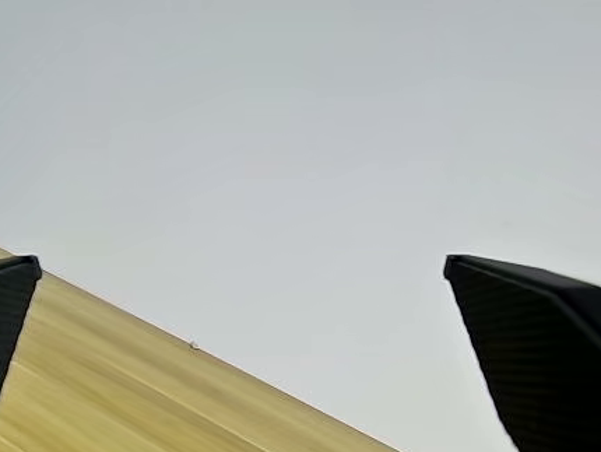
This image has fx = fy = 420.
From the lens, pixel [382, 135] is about 784 mm away.
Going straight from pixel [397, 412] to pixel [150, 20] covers 901 mm.
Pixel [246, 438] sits 571 mm from the camera.
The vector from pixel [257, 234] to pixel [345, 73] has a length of 340 mm.
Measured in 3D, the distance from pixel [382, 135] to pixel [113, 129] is 559 mm.
